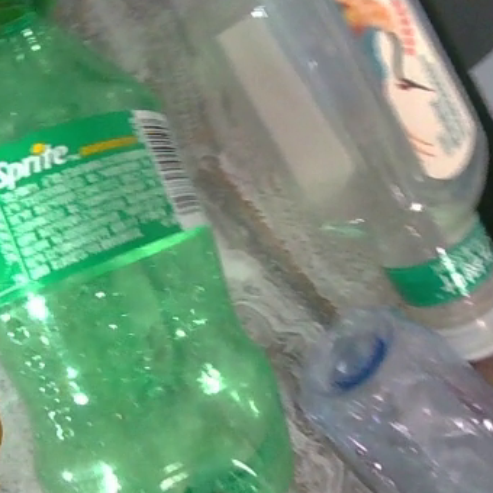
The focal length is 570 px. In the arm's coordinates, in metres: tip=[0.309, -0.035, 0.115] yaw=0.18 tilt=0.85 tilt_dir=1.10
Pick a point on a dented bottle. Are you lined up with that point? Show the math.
Dented bottle: at (440, 437)
Where the gripper would land if lowered straight down: (178, 393)
Gap right in the picture ~ 0.089 m
Gap up in the picture ~ -0.020 m
Picture right, in the arm's axes = (cos(yaw), sin(yaw)) = (cos(0.18), sin(0.18)) = (0.984, 0.179)
Picture up, in the arm's axes = (-sin(yaw), cos(yaw)) = (-0.179, 0.984)
Move = gap right * picture right + gap up * picture up = 0.089 * (0.984, 0.179) + (-0.020) * (-0.179, 0.984) = (0.091, -0.004) m
Target = tip + move = (0.309, -0.035) + (0.091, -0.004) = (0.400, -0.039) m
Length of the move = sqrt(0.091**2 + (-0.004)**2) = 0.091 m
Lined up (within 0.02 m)? 0.091 >= 0.02, so no
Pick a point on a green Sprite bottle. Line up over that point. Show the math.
Green Sprite bottle: at (77, 276)
Where the gripper would land if lowered straight down: (178, 393)
Gap right in the picture ~ -0.024 m
Gap up in the picture ~ 0.025 m
Picture right, in the arm's axes = (cos(yaw), sin(yaw)) = (cos(0.18), sin(0.18)) = (0.984, 0.179)
Picture up, in the arm's axes = (-sin(yaw), cos(yaw)) = (-0.179, 0.984)
Move = gap right * picture right + gap up * picture up = -0.024 * (0.984, 0.179) + 0.025 * (-0.179, 0.984) = (-0.028, 0.020) m
Target = tip + move = (0.309, -0.035) + (-0.028, 0.020) = (0.281, -0.015) m
Length of the move = sqrt((-0.028)**2 + 0.020**2) = 0.034 m
Lined up already (within 0.02 m)? 0.034 >= 0.02, so no
